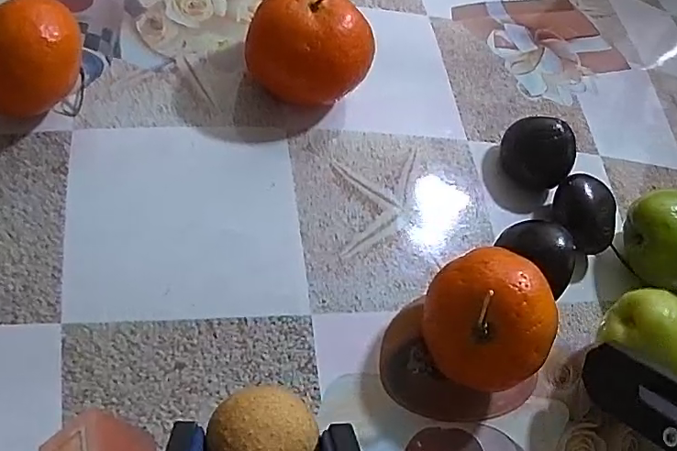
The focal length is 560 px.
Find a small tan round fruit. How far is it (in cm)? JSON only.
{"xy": [263, 428], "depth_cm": 11.5}
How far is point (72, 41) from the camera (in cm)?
14.5
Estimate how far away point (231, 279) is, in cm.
15.2
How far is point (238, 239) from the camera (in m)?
0.157
